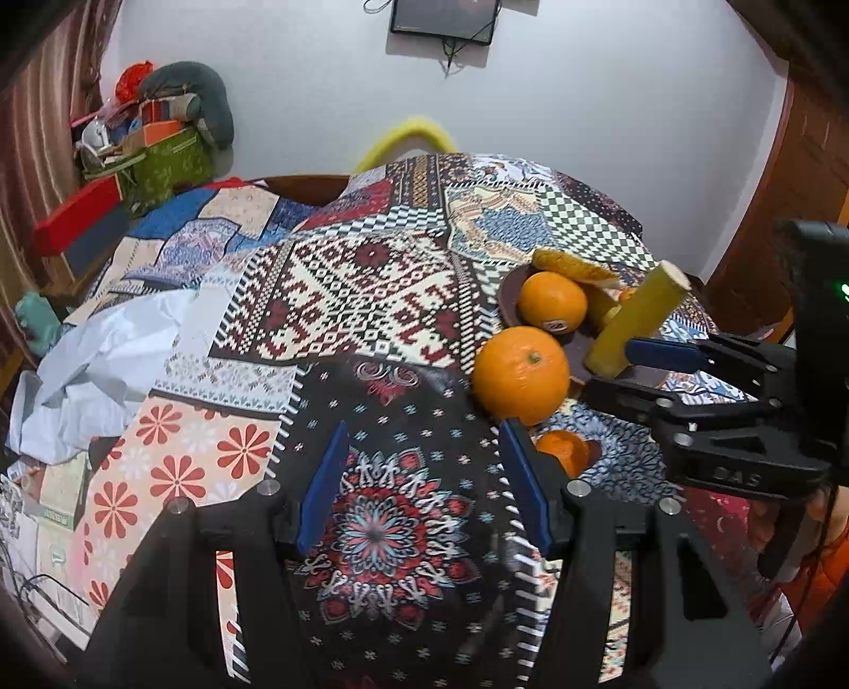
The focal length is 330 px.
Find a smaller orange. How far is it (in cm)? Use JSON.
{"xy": [567, 445], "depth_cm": 17.6}
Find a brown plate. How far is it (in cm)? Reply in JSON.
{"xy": [576, 343], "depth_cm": 28.4}
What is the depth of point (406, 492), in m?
0.158
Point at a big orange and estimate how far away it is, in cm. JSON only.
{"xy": [520, 376], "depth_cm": 19.1}
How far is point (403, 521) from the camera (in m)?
0.149
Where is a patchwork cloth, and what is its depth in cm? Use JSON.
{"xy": [361, 317], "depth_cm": 25.3}
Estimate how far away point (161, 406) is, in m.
0.186
